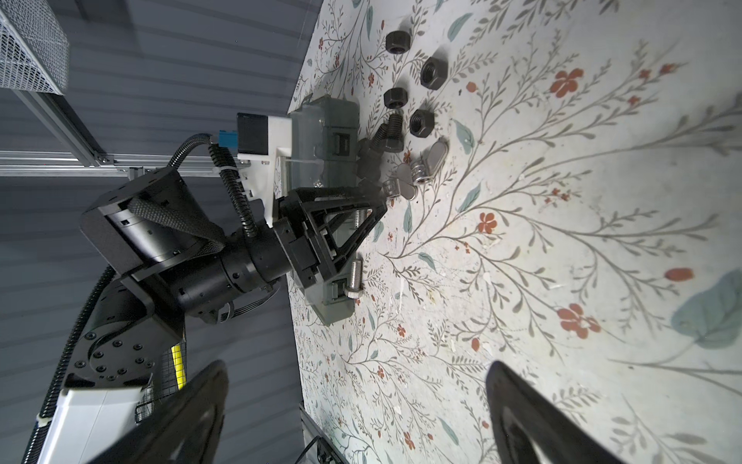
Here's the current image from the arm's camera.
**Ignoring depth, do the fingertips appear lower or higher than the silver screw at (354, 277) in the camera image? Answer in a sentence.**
In the camera image, the fingertips appear lower than the silver screw at (354, 277).

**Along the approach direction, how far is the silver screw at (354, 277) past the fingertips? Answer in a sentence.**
The silver screw at (354, 277) lies ahead of the gripper tips, along the gripper axis, by 0.235 metres.

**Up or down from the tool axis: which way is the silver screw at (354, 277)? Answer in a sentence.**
In the tool frame, the vertical direction toward the silver screw at (354, 277) is down.

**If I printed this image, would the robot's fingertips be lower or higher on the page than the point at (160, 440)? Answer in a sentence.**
In the image, the robot's fingertips appear higher than the point at (160, 440).

